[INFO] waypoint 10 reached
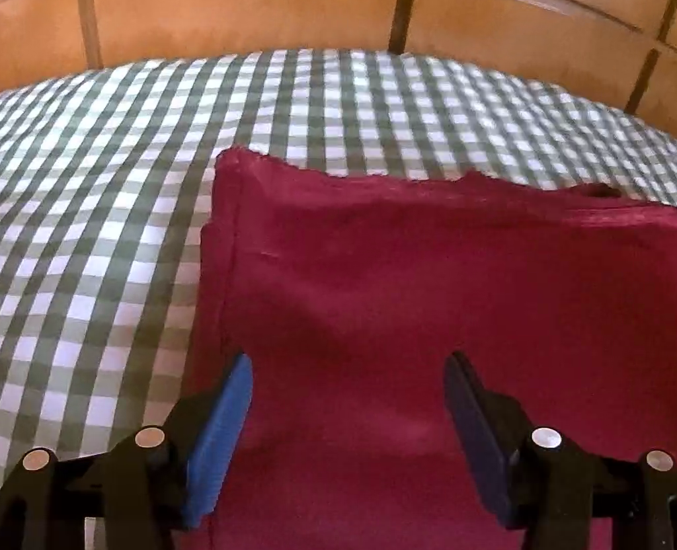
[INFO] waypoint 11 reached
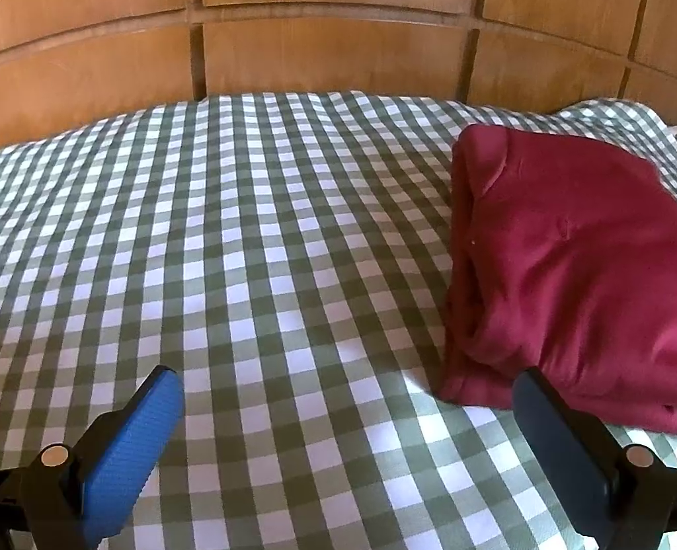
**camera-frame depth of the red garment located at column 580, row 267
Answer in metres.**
0.172

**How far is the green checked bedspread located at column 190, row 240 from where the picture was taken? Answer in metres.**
0.294

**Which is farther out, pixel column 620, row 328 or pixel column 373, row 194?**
pixel column 373, row 194

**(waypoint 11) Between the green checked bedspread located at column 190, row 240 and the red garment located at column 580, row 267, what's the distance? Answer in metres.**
0.259

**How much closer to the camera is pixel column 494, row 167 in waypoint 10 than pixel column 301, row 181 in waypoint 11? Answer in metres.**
0.059

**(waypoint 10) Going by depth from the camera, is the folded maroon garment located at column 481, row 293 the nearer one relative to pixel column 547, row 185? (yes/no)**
Yes.

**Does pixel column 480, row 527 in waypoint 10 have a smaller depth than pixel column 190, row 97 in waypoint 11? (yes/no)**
Yes.

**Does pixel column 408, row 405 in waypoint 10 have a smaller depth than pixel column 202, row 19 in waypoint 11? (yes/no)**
Yes.

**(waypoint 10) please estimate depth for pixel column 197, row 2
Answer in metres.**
0.367

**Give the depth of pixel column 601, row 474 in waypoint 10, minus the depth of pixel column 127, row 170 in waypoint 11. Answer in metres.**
-0.295

